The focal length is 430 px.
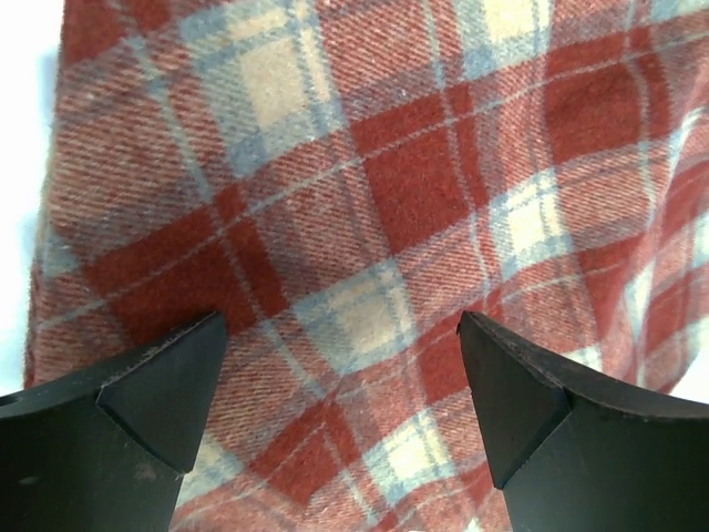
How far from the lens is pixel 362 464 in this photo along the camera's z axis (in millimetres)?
197

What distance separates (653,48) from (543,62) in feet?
0.18

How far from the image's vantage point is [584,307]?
8.38 inches

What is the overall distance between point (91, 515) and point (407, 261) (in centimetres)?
11.9

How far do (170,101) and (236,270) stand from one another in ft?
0.17

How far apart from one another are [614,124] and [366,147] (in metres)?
0.12

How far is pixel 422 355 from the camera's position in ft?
0.62

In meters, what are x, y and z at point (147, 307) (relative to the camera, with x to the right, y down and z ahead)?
(-0.062, 0.010, 0.128)

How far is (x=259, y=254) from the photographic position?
13.9 cm

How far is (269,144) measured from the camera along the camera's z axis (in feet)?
0.42

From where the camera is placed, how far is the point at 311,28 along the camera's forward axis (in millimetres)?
124

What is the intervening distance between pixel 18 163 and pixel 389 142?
0.10 metres

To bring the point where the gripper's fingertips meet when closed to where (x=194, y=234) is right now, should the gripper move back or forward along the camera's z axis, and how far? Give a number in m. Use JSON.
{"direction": "back", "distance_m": 0.022}

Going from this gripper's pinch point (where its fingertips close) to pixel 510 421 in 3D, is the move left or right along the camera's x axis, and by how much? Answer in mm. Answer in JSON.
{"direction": "right", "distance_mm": 43}

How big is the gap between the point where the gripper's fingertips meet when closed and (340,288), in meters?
0.01

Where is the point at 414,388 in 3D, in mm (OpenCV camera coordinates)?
(26, 52, 195)

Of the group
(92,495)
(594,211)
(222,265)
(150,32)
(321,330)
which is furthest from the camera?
(594,211)

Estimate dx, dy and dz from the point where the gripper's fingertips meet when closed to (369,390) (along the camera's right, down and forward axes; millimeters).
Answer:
(11, 34, 33)

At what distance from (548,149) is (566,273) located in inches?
2.37

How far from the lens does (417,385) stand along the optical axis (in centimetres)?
19.5

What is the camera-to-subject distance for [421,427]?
206mm

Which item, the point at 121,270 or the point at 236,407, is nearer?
the point at 121,270

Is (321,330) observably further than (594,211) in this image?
No

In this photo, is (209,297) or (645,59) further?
(645,59)

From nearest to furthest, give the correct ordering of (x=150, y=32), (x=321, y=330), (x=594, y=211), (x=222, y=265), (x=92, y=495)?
(x=92, y=495) → (x=150, y=32) → (x=222, y=265) → (x=321, y=330) → (x=594, y=211)

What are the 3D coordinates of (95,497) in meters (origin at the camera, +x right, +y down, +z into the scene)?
(-0.048, 0.041, 0.078)

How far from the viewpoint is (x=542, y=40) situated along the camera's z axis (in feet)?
0.53
